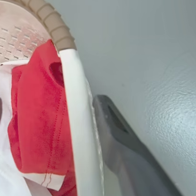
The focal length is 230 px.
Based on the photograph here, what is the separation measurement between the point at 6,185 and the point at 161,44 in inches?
8.12

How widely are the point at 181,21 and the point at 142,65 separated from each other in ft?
0.192

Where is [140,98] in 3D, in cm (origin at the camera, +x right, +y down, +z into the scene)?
(4.2, 0.1, 26.1)

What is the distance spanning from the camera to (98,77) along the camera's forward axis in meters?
0.264

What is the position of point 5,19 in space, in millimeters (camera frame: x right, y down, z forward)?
(-73, -63, 173)

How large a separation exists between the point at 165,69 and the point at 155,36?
0.122 feet

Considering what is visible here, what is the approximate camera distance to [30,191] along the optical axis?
0.174m

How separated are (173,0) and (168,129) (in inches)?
5.30

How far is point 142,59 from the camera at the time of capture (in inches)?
10.43

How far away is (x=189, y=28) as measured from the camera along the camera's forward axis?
26.1 cm

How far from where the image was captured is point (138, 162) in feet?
0.256

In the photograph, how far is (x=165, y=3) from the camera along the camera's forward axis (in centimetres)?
26.5

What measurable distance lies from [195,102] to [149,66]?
0.179ft

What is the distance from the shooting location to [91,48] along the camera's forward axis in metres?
0.269

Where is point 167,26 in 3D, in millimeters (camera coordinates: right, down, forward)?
(71, -76, 264)

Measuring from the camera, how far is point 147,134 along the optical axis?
256 mm

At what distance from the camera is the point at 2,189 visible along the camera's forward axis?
6.85 inches

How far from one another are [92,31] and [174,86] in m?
0.105
